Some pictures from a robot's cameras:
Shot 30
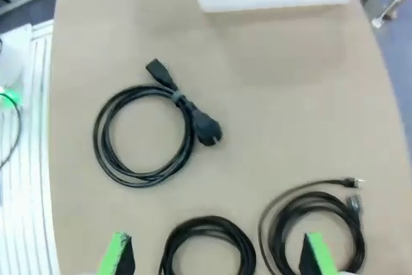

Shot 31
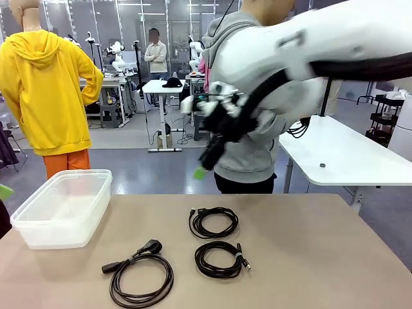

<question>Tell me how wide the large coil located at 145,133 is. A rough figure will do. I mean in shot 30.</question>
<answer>163 mm wide.</answer>
